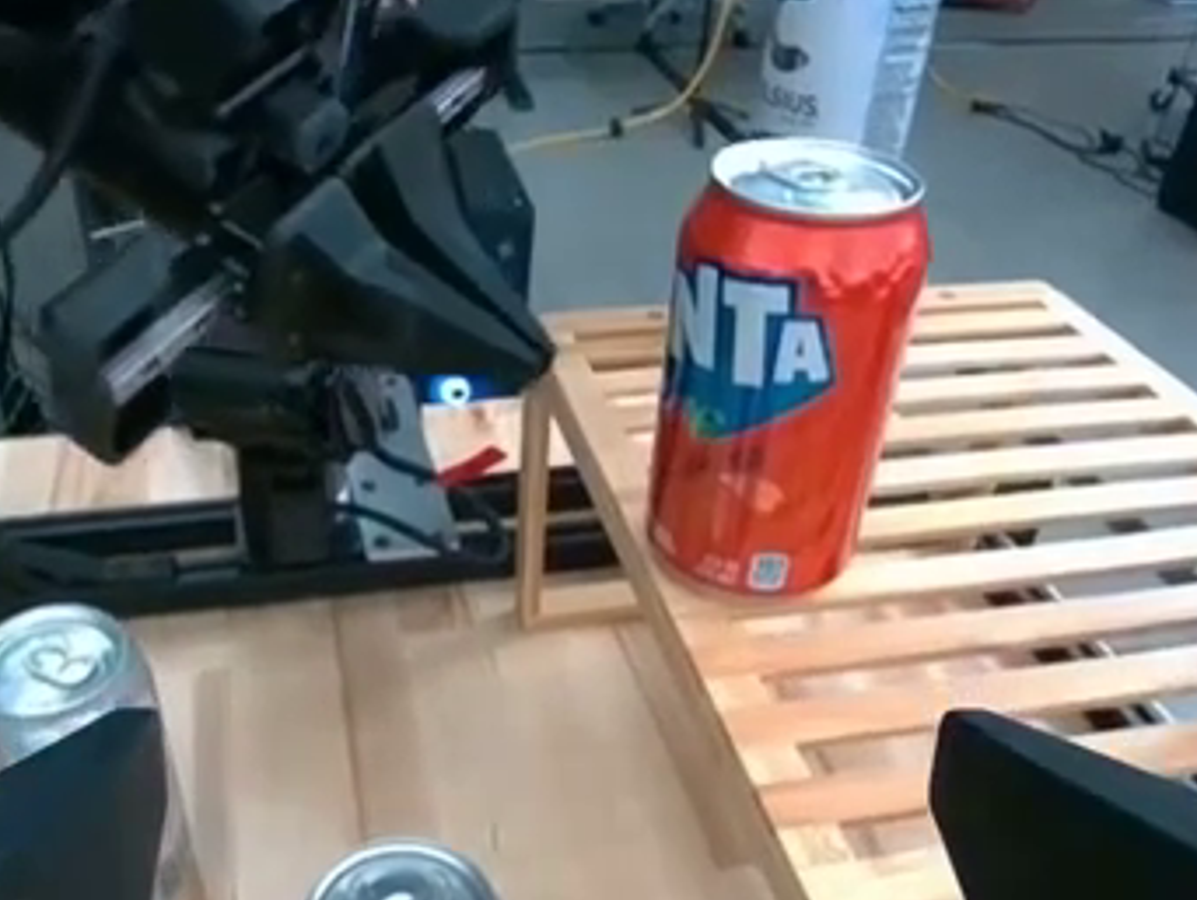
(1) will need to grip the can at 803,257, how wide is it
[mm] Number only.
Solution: 62
